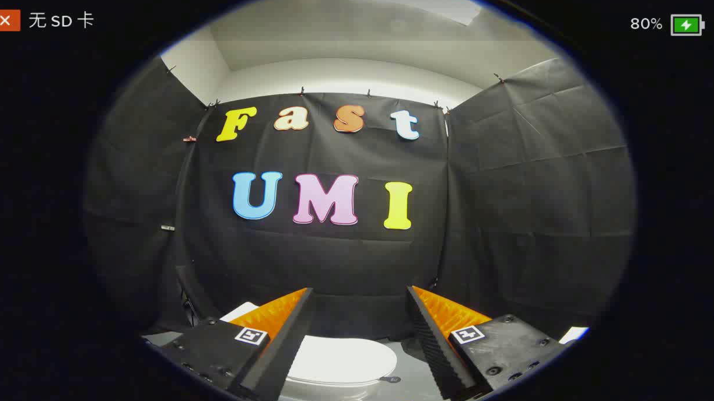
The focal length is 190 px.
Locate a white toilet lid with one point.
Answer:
(343, 359)

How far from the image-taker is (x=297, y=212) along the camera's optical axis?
1.037m

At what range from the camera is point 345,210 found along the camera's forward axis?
106.5 cm

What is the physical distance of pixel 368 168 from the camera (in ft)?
3.656

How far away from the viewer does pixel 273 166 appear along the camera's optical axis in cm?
105.3

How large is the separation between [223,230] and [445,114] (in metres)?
1.875

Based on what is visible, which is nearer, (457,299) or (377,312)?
(457,299)

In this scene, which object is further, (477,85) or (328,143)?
(477,85)

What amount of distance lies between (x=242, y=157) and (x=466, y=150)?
1.458 meters

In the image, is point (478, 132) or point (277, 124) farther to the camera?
point (277, 124)

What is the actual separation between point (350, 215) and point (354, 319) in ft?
2.609

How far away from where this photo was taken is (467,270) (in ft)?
2.928

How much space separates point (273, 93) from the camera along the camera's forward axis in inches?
44.52

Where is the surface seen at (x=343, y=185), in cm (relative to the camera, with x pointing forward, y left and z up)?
(108.4, 7.6, 10.3)

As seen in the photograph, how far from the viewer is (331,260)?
1021mm

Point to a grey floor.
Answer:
[416,384]

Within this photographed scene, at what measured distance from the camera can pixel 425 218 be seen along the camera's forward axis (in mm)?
1101

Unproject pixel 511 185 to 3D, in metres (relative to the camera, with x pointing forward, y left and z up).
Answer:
(0.724, -0.797, 0.103)

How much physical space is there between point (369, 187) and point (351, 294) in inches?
29.64
